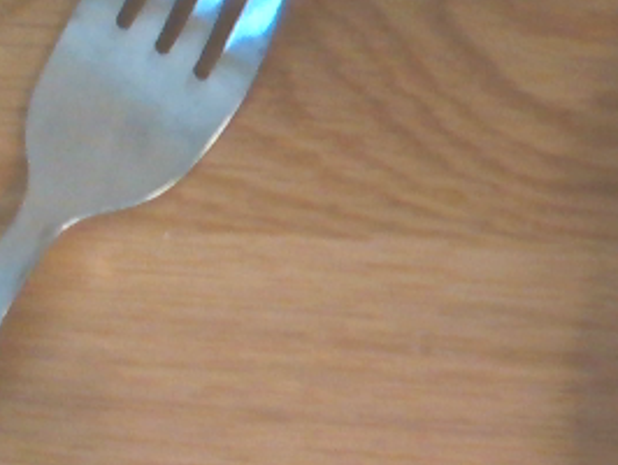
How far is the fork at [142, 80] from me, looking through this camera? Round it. About 0.21 metres.
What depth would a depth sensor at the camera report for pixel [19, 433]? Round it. About 0.21 metres.
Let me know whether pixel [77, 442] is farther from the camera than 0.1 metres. Yes.
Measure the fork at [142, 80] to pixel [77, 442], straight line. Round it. About 0.05 metres.
